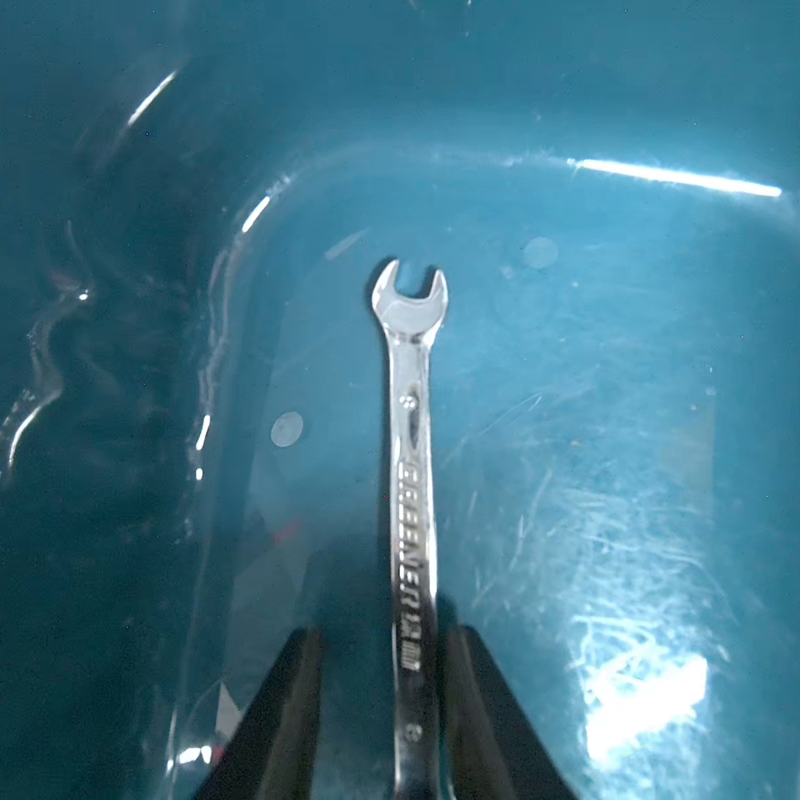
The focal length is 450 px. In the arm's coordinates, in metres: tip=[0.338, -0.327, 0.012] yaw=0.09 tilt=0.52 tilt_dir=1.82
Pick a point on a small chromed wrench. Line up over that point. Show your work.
Small chromed wrench: pixel (412, 318)
Spot straight below the gripper: (386, 646)
Offset right in the picture: about 0.006 m
Offset up in the picture: about 0.066 m
Picture right, in the arm's axes = (cos(yaw), sin(yaw)) = (cos(0.09), sin(0.09)) = (0.996, 0.090)
Picture up, in the arm's axes = (-sin(yaw), cos(yaw)) = (-0.090, 0.996)
Move = offset right * picture right + offset up * picture up = 0.006 * (0.996, 0.090) + 0.066 * (-0.090, 0.996) = (0.000, 0.066) m
Goal = tip + move = (0.338, -0.327) + (0.000, 0.066) = (0.338, -0.261) m
Distance to move = sqrt(0.000^2 + 0.066^2) = 0.066 m
Lined up to begin with (within 0.02 m)? 0.066 >= 0.02, so no
